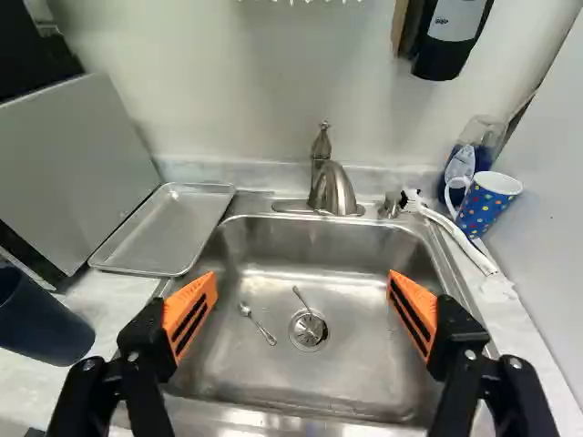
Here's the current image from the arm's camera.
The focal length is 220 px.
[request] what is distance of the dotted cup at column 483, row 211 to the camera
[reply] roughly 17.2 in
[request] Work out how far the wall dispenser at column 446, row 41 is from the camera's viewpoint.
[reply] roughly 13.0 in
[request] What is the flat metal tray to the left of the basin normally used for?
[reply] Baking or carrying food
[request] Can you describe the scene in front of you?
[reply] I'm looking down at a stainless steel sink set in a light counter, with small metal utensils lying in the basin. A metal tray and a dark cup are on the left, while a white-handled brush, a blue dotted cup and a bottle of blue liquid are on the right. A black dispenser is mounted on the wall above.
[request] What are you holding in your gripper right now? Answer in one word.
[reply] Nothing
